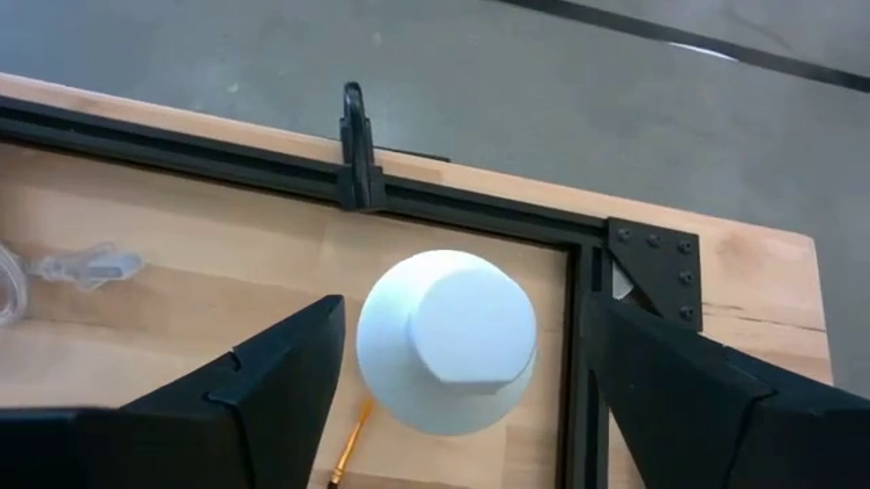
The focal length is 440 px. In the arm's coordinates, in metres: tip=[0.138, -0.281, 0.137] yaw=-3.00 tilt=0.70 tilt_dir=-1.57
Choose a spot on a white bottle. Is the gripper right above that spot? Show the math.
White bottle: pixel (446, 338)
Going straight down, the gripper lands at: (475, 315)
Error right in the image ~ -0.010 m
Error up in the image ~ -0.007 m
Image right, in the arm's axes = (cos(yaw), sin(yaw)) = (cos(-3.00), sin(-3.00)) = (-0.990, -0.141)
Image up, in the arm's axes = (-sin(yaw), cos(yaw)) = (0.141, -0.990)
Move = error right * image right + error up * image up = -0.010 * (-0.990, -0.141) + (-0.007) * (0.141, -0.990) = (0.009, 0.008) m
New position = tip + move = (0.138, -0.281) + (0.009, 0.008) = (0.147, -0.273) m
Distance to move = sqrt(0.009**2 + 0.008**2) = 0.012 m
Lined up (within 0.02 m)? 0.012 < 0.02, so yes
